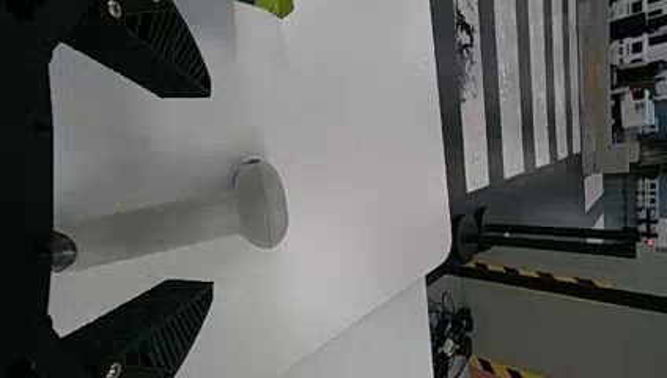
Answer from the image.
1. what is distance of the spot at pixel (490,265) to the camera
roughly 7.2 ft
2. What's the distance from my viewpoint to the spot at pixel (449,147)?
roughly 7.1 ft
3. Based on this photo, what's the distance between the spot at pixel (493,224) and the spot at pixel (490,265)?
roughly 1.5 ft
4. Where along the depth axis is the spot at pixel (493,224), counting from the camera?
roughly 8.4 ft
